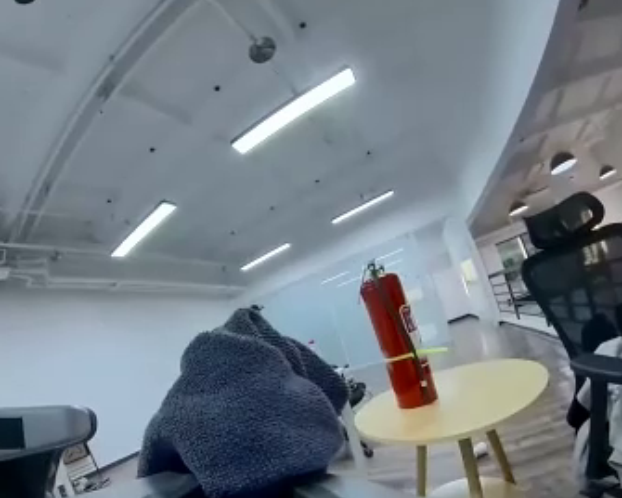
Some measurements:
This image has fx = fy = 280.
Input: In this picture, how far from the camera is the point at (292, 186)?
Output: 554 centimetres
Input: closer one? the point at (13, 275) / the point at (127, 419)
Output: The point at (13, 275)
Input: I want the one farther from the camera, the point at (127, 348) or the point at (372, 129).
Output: The point at (372, 129)
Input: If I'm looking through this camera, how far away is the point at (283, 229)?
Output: 684 centimetres
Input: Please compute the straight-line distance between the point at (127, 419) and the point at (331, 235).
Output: 558 centimetres
